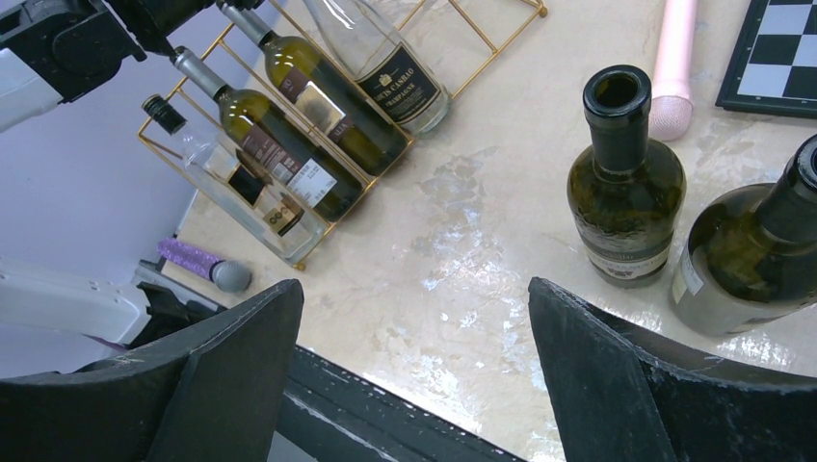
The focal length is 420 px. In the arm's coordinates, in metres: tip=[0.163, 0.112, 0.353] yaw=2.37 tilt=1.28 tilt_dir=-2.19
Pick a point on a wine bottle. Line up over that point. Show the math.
Wine bottle: at (376, 55)
Spot straight below the gripper: (566, 387)
Error right in the picture ~ -0.147 m
Error up in the picture ~ 0.381 m
Picture right, in the arm's axes = (cos(yaw), sin(yaw)) = (cos(2.37), sin(2.37)) = (-0.717, 0.697)
Picture up, in the arm's axes = (-sin(yaw), cos(yaw)) = (-0.697, -0.717)
Move = error right * picture right + error up * picture up = -0.147 * (-0.717, 0.697) + 0.381 * (-0.697, -0.717) = (-0.160, -0.376) m
Goal = tip + move = (0.163, 0.112) + (-0.160, -0.376) = (0.003, -0.264) m
Distance to move = sqrt((-0.160)**2 + (-0.376)**2) = 0.409 m
Lined up already (within 0.02 m)? 0.409 >= 0.02, so no
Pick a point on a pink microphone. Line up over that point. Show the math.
Pink microphone: at (671, 115)
Spot straight below the gripper: (566, 387)
Error right in the picture ~ 0.147 m
Error up in the picture ~ 0.250 m
Picture right, in the arm's axes = (cos(yaw), sin(yaw)) = (cos(2.37), sin(2.37)) = (-0.717, 0.697)
Picture up, in the arm's axes = (-sin(yaw), cos(yaw)) = (-0.697, -0.717)
Move = error right * picture right + error up * picture up = 0.147 * (-0.717, 0.697) + 0.250 * (-0.697, -0.717) = (-0.280, -0.077) m
Goal = tip + move = (0.163, 0.112) + (-0.280, -0.077) = (-0.117, 0.035) m
Distance to move = sqrt((-0.280)**2 + (-0.077)**2) = 0.290 m
Lined up already (within 0.02 m)? 0.290 >= 0.02, so no
